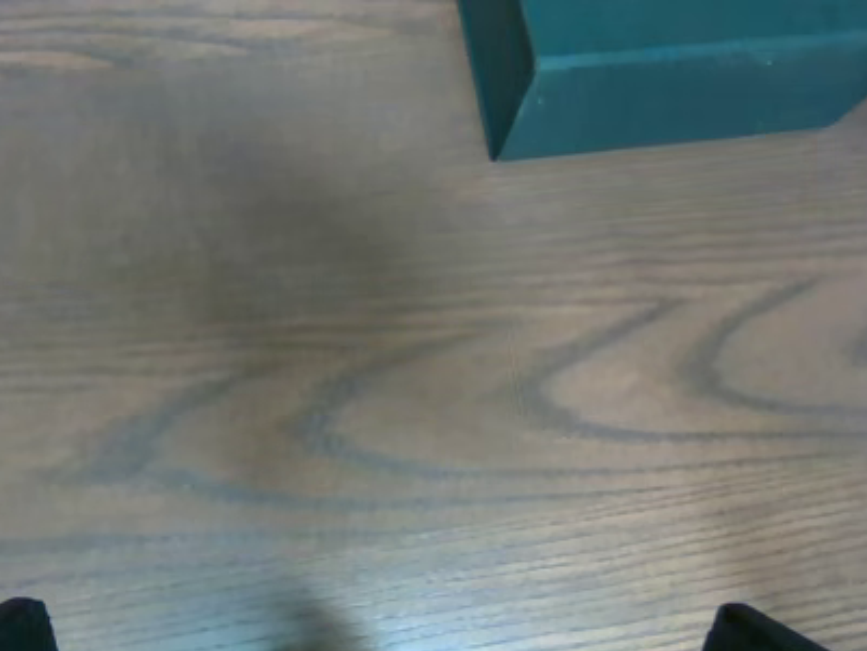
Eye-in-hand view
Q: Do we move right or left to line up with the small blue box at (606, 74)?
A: It's right for the small blue box at (606, 74).
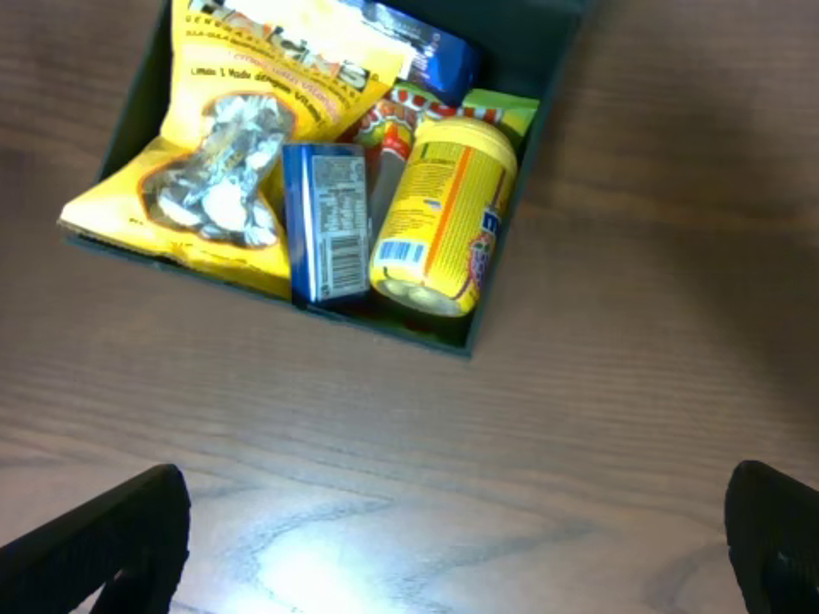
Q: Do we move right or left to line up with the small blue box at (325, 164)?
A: It's left for the small blue box at (325, 164).
